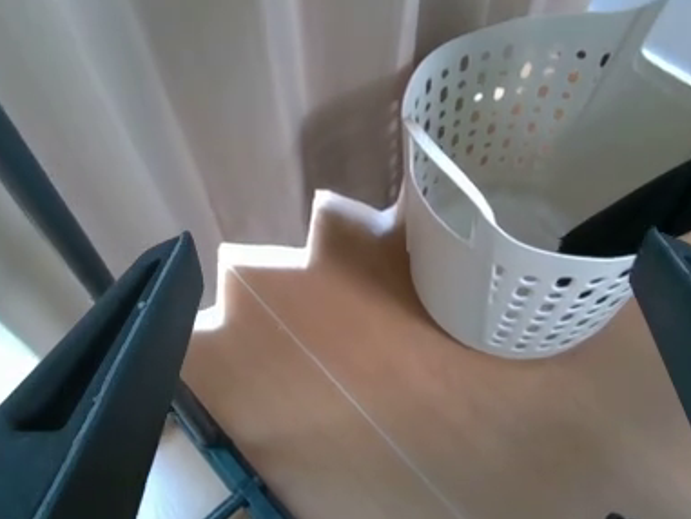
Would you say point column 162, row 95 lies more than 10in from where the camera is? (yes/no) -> yes
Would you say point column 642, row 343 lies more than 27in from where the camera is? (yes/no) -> yes
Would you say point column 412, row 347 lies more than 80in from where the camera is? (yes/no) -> no
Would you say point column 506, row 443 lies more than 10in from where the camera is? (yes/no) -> yes
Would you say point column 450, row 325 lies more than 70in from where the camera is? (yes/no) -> no
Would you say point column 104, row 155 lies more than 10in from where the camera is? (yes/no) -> yes
